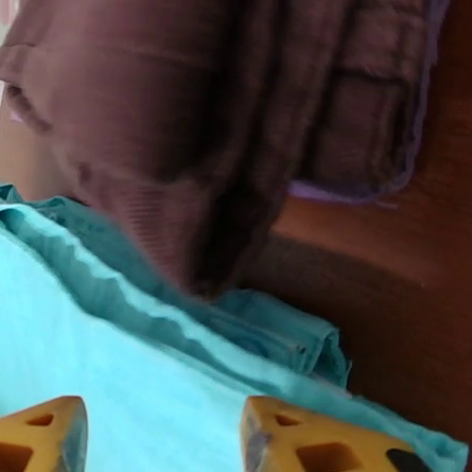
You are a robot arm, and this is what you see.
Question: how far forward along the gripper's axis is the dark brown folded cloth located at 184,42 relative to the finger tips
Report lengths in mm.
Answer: 24 mm

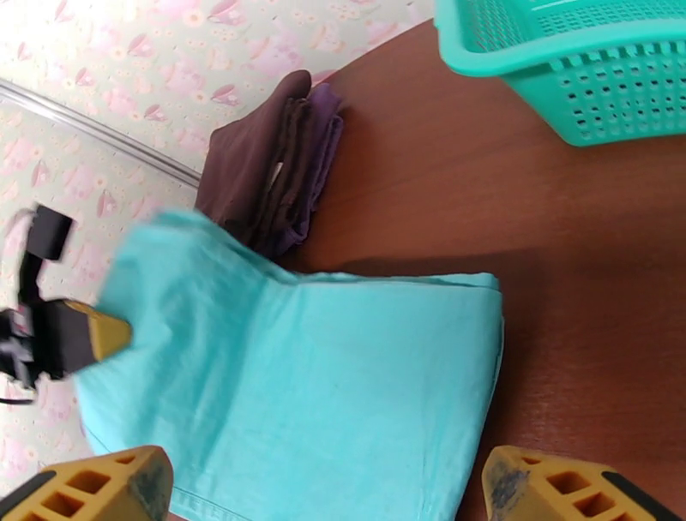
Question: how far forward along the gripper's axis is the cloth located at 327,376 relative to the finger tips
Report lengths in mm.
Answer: 111 mm

